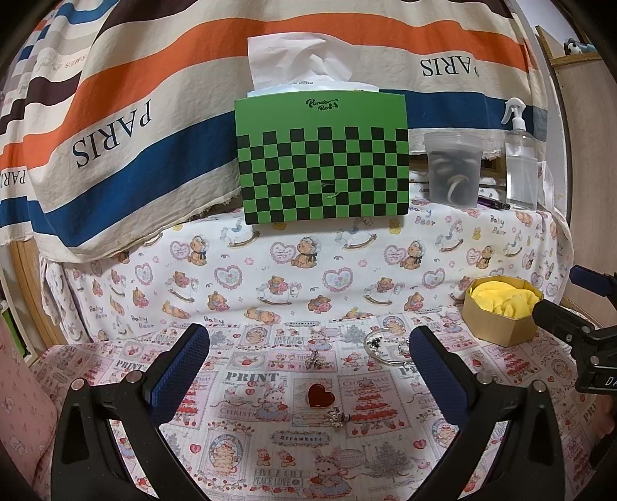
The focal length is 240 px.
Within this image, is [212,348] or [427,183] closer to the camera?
[212,348]

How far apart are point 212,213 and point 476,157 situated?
37.1 centimetres

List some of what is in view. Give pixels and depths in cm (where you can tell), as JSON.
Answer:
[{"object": "red heart brooch", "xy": [319, 395], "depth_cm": 18.5}, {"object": "printed cloth", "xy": [269, 463]}]

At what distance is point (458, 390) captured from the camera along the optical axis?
5.7 centimetres

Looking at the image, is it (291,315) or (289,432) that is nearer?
(289,432)

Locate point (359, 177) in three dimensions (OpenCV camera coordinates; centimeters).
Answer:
(5.2, -7.9, 21.9)

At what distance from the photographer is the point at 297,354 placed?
0.791 feet

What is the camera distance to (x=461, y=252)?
273 mm

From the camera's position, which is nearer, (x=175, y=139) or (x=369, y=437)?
(x=369, y=437)

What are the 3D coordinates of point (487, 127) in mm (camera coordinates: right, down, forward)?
(305, -220, 266)

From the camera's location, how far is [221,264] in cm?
27.0

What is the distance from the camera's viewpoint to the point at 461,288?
0.291m

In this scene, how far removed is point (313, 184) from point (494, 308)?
286mm

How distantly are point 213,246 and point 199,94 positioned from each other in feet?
0.612

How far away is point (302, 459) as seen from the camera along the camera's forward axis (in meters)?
0.124

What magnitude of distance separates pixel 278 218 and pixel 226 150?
12.1 centimetres

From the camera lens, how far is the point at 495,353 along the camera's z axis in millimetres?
188

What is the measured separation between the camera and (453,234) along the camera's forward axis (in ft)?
0.869
